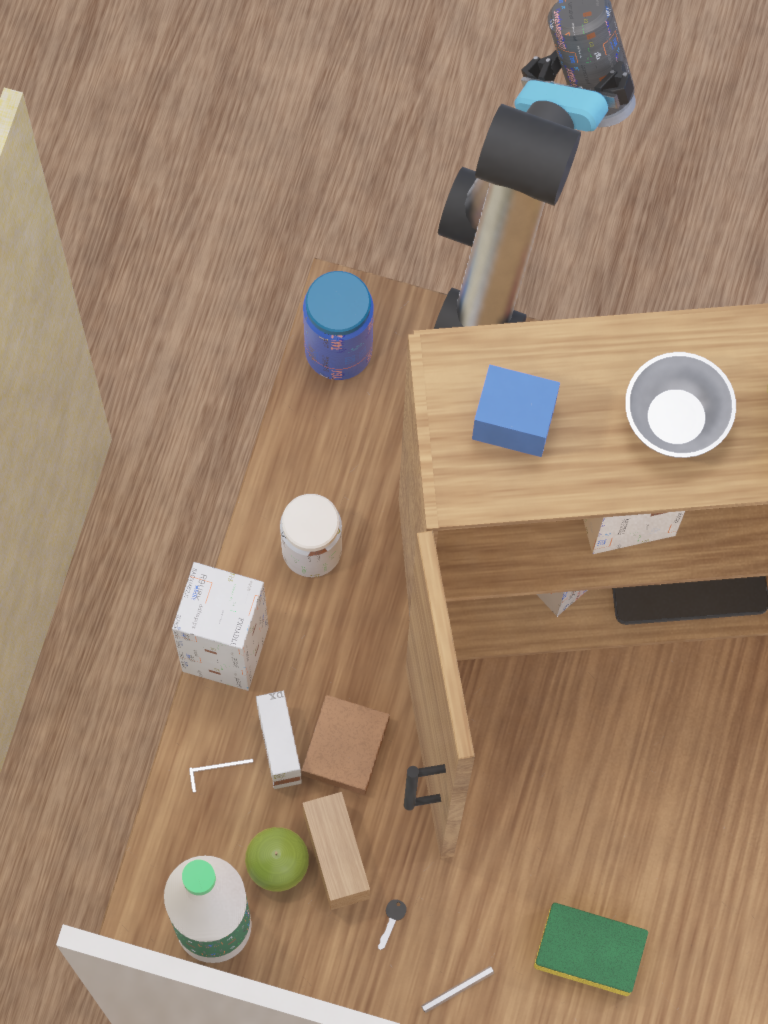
From the jar at (x=589, y=47), how far is the box at (x=221, y=626) in m?
~0.72 metres
Compute the depth of the sponge at (x=591, y=949) in camera coordinates. I need it in m.
~2.82 metres
What distance is the point at (x=551, y=306) from the camera at in m?
~4.05 metres
Given the point at (x=345, y=4) and the jar at (x=589, y=47), return the one closer to the camera.
the jar at (x=589, y=47)
The point at (x=387, y=262) vs the point at (x=715, y=525), which is nearer the lens?
the point at (x=715, y=525)
